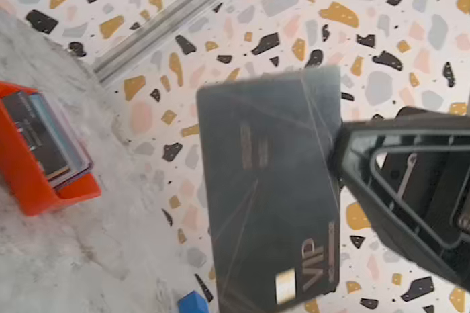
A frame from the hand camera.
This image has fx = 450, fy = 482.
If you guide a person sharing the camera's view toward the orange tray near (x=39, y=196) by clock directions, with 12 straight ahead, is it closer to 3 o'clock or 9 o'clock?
9 o'clock
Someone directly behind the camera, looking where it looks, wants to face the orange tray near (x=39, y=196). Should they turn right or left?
left
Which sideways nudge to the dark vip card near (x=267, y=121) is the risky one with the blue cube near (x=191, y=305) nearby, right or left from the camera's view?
left
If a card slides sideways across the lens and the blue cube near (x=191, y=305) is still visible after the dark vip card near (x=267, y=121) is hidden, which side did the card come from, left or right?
right
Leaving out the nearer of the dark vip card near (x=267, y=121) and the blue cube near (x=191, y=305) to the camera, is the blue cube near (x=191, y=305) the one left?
yes
